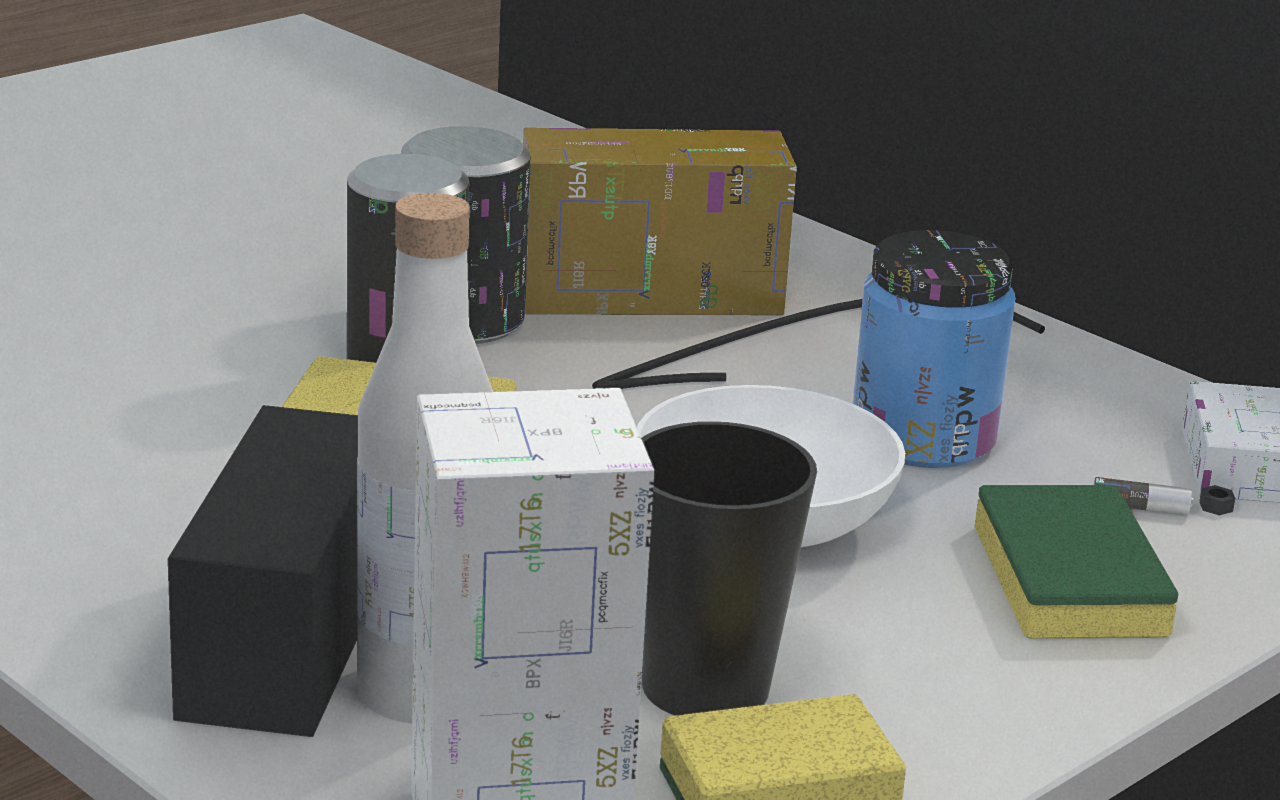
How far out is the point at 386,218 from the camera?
52.78 inches

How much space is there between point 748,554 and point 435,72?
35.78 inches

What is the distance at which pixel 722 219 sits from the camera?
58.55 inches

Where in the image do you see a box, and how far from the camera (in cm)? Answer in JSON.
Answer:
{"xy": [269, 578], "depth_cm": 105.3}

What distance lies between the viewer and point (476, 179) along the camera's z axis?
1.410m

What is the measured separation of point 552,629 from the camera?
94.8cm

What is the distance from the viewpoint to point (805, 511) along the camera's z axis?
3.545 feet

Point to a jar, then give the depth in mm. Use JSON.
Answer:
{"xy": [936, 343], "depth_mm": 1309}

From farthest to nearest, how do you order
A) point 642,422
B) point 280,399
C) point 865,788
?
point 280,399
point 642,422
point 865,788

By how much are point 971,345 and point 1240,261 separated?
452 mm

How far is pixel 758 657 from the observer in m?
1.103

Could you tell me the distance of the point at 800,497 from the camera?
1068mm

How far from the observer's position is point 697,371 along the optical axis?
1442mm

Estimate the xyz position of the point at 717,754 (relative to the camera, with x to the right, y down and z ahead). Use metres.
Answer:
(0.032, 0.147, 1.043)

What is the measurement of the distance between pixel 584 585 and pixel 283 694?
19.7 centimetres

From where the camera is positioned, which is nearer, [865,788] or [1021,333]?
[865,788]

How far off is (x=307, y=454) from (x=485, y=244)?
0.312m

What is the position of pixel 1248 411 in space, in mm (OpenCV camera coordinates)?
(329, 6, 1359)

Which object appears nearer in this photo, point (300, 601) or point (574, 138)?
point (300, 601)
